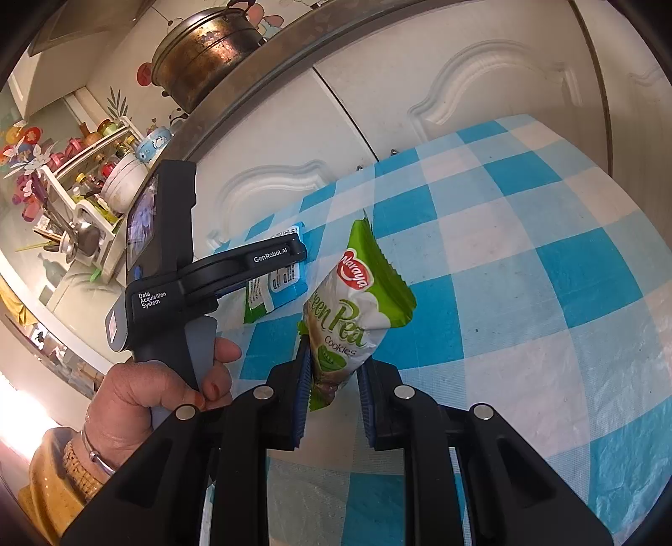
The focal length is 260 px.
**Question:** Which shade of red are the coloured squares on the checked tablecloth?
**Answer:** The coloured squares are blue, not red.

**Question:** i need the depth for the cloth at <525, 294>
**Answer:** 11.0 cm

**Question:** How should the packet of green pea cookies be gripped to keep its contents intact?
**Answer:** Gently, without crushing it

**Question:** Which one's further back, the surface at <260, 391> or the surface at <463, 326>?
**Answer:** the surface at <463, 326>

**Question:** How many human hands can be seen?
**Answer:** One hand

